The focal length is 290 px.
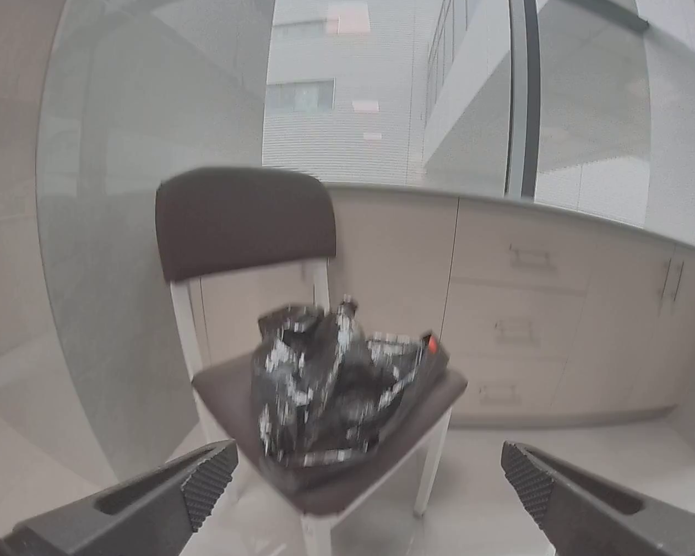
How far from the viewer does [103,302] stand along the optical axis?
513 mm

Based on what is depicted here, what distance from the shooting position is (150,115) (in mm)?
590

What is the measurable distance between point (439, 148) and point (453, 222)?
56.3 centimetres

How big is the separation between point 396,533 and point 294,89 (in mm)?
1685

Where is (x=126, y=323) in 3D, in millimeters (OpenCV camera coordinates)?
(-536, 98, 582)

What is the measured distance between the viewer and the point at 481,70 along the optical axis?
995mm

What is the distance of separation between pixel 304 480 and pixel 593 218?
3.051 ft

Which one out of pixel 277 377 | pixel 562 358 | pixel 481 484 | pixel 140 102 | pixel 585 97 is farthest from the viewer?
pixel 585 97

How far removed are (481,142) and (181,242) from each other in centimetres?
115.5

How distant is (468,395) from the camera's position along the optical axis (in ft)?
2.672

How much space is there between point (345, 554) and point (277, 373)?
527 millimetres

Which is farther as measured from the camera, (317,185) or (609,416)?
(609,416)

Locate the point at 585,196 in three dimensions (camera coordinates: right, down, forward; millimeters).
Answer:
(1075, -400, 1034)

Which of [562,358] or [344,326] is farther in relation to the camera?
[562,358]

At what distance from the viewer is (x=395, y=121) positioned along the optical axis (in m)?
1.168

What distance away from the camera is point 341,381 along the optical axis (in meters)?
0.316

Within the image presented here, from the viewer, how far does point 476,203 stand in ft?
2.267

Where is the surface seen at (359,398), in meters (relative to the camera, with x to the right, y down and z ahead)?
(0.014, 0.144, 0.322)

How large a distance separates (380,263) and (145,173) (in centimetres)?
65.5

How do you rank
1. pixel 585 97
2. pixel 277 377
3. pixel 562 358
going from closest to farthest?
pixel 277 377 → pixel 562 358 → pixel 585 97

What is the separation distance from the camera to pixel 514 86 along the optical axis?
974 millimetres

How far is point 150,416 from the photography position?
64.3cm
